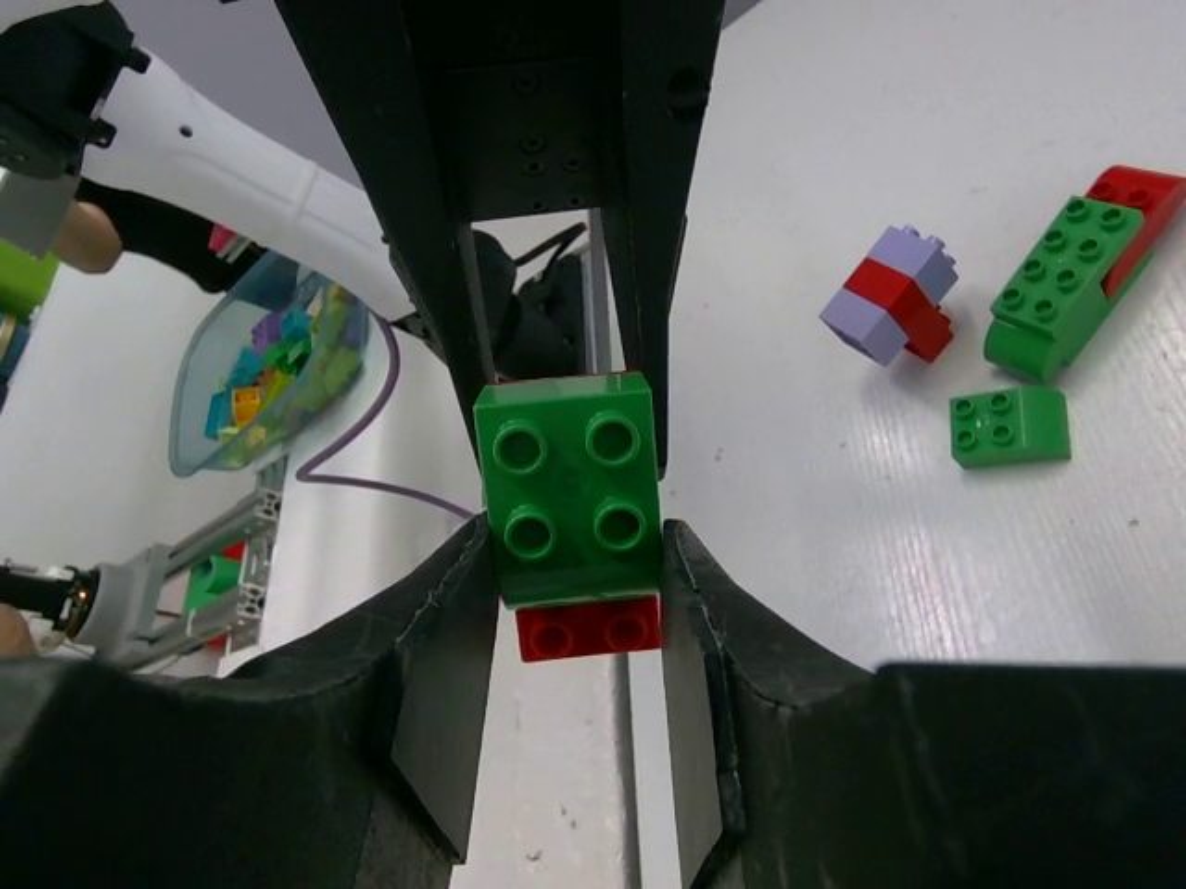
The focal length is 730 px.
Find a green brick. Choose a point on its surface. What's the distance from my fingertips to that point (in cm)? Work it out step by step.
Where the fingertips would meet: at (581, 531), depth ≈ 14.9 cm
Green brick: at (566, 486), depth ≈ 13.6 cm
Forward = object depth - fingertip depth = 13.6 - 14.9 = -1.3 cm
Right of the fingertips ≈ -0.2 cm
Down from the fingertips ≈ -1.0 cm
Distance = √(forward² + right² + down²) = √((-1.3)² + (-0.2)² + (-1.0)²) = 1.7 cm
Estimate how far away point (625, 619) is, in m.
0.153
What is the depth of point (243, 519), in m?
0.898
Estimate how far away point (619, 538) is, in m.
0.139
